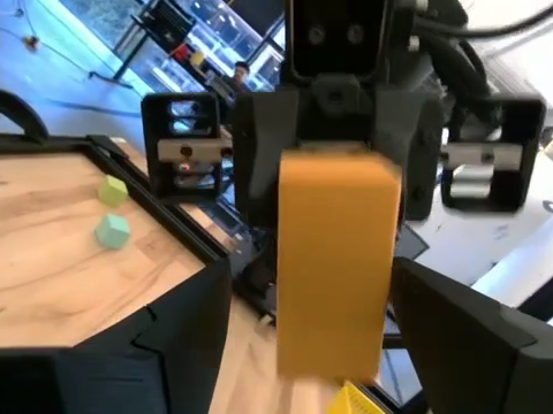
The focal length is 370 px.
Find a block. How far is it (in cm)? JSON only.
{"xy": [335, 265], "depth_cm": 9.3}
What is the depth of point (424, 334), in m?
0.09
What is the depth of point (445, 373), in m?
0.08
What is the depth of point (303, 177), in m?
0.09
